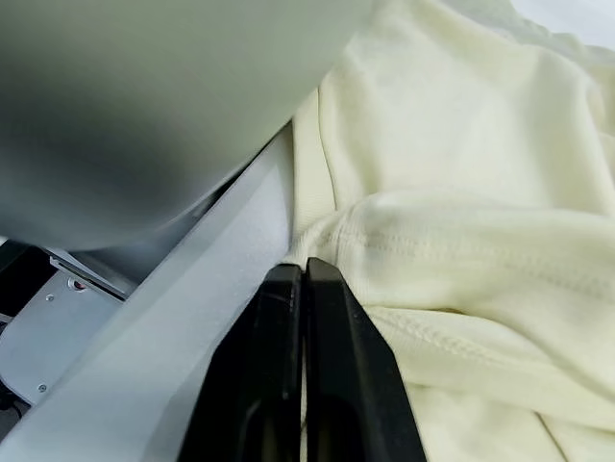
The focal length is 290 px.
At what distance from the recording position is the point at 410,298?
0.290 feet

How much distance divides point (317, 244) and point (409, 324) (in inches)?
1.53

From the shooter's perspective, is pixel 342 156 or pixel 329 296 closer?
pixel 329 296

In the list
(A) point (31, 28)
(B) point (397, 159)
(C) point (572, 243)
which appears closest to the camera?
(A) point (31, 28)

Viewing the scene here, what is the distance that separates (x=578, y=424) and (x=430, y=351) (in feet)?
0.158

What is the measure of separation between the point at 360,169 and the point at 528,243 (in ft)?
0.203

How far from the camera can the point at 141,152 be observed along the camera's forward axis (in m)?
0.090

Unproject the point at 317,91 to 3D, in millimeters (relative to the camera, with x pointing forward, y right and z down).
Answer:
(127, 5, -68)

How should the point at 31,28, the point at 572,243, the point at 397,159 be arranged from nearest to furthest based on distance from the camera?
the point at 31,28, the point at 572,243, the point at 397,159

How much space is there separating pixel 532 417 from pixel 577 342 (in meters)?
0.025

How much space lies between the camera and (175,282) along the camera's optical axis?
97 millimetres

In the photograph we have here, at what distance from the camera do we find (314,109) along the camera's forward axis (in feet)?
0.410

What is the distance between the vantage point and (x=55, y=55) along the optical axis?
6.6cm

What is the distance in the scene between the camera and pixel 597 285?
0.080 metres

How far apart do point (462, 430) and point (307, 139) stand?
0.366 feet

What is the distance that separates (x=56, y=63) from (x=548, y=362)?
0.474 ft

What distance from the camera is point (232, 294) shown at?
3.94 inches

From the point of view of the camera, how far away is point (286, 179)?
115 millimetres

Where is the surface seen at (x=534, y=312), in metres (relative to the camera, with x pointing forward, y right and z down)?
(0.082, 0.064, 0.018)

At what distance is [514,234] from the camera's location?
0.087 meters

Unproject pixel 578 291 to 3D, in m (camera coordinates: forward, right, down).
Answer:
(0.081, 0.076, 0.012)

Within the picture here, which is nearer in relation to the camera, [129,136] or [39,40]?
[39,40]

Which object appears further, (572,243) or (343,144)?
(343,144)
